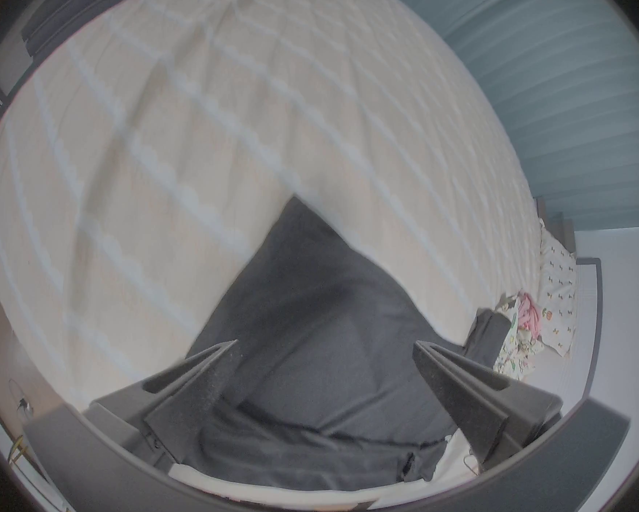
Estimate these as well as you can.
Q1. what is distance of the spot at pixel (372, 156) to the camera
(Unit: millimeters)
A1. 205

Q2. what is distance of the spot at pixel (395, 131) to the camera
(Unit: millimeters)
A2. 224

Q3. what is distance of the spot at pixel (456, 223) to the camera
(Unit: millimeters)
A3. 271

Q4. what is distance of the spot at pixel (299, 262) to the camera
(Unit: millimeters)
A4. 164

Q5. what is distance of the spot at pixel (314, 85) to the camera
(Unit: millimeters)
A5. 178

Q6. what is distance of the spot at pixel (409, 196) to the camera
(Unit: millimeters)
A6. 227

